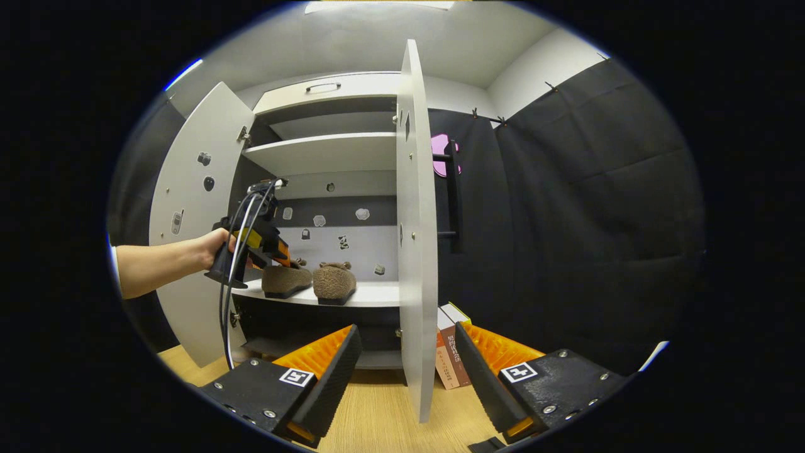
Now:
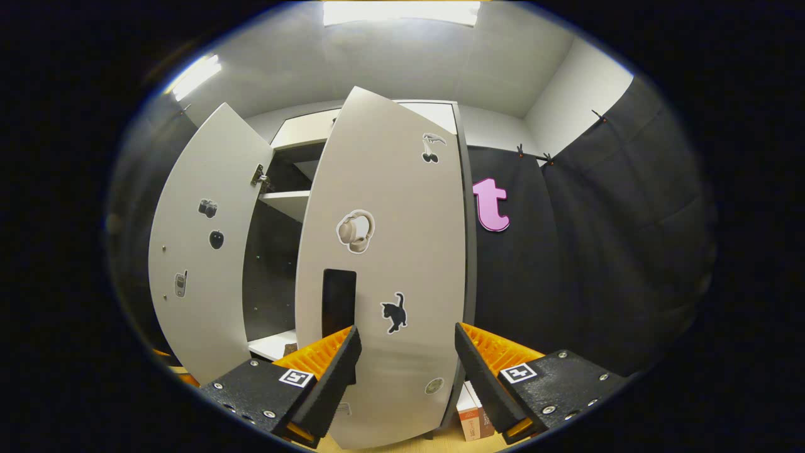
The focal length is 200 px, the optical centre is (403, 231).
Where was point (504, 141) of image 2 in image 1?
[463, 105]
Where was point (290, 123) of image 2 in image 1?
[269, 94]
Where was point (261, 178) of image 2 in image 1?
[245, 137]
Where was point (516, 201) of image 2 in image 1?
[468, 154]
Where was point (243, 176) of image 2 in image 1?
[231, 135]
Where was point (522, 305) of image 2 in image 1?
[477, 244]
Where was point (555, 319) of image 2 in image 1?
[510, 260]
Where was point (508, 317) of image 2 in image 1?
[464, 255]
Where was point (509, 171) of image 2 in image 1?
[462, 129]
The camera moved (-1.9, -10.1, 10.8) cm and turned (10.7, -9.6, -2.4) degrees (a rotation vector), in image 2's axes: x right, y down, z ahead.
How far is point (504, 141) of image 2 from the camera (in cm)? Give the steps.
Match in image 1: (463, 105)
Lens distortion: too large to triangulate
Depth by eye ≈ 142.3 cm
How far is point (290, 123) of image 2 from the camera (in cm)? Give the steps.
Match in image 1: (269, 94)
Lens distortion: too large to triangulate
Depth by eye ≈ 44.7 cm
